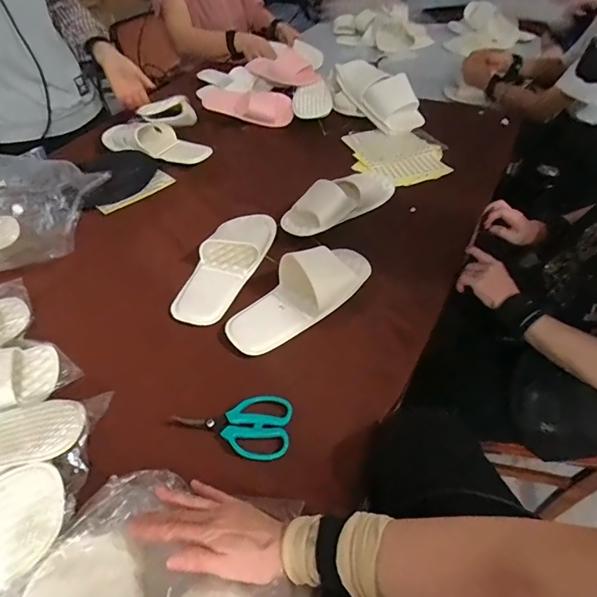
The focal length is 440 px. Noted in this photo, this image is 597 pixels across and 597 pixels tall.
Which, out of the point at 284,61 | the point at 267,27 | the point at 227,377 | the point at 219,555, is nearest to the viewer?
the point at 219,555

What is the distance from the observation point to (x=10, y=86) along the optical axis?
99.6cm

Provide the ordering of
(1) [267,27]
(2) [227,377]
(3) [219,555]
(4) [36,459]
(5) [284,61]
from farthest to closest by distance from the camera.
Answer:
(1) [267,27], (5) [284,61], (2) [227,377], (4) [36,459], (3) [219,555]

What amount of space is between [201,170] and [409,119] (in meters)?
0.516

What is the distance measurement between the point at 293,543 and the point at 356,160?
0.805m

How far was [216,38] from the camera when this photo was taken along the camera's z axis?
1.400 m

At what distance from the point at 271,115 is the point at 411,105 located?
1.126ft

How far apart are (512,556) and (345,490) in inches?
7.79

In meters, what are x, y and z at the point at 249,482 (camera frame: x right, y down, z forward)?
(-0.058, 0.217, 0.524)

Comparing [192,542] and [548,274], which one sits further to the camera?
[548,274]

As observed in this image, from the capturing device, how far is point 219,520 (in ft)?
1.502

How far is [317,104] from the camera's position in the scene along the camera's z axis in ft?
3.679

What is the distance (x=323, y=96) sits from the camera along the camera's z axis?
1128 mm

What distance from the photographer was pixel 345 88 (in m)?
1.153

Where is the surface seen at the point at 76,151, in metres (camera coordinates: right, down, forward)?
(-0.532, -0.352, 1.063)

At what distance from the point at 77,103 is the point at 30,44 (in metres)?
0.155

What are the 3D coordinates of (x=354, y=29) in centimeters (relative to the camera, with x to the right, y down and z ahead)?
(23.9, -115.1, 189.7)

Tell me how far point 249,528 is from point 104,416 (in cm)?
25.0

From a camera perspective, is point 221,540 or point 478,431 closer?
point 221,540

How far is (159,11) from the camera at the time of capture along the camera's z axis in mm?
1504

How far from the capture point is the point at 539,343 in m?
0.750

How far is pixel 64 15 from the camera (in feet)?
3.610

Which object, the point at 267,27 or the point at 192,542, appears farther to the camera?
the point at 267,27
